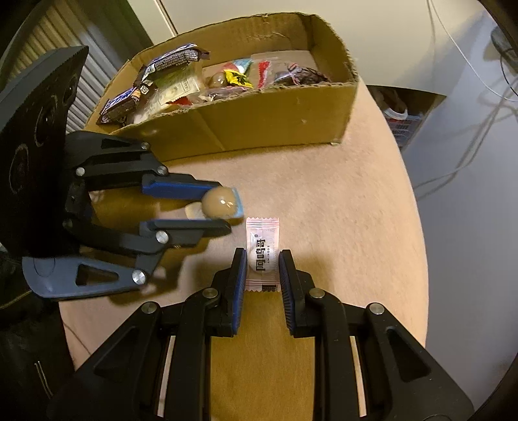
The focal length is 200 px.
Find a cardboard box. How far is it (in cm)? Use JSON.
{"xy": [274, 116], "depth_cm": 11.9}
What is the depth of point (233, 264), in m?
0.100
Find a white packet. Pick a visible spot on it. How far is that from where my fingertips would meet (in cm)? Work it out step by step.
Where the fingertips would meet: at (261, 259), depth ≈ 12.9 cm
White packet: at (261, 230), depth ≈ 12.6 cm
Forward = object depth − fingertip depth = 12.6 − 12.9 = -0.3 cm
Right of the fingertips ≈ 0.0 cm
Down from the fingertips ≈ -2.0 cm
Distance = √(forward² + right² + down²) = √((-0.3)² + 0.0² + (-2.0)²) = 2.0 cm
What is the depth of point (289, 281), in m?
0.088
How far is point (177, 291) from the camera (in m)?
0.135
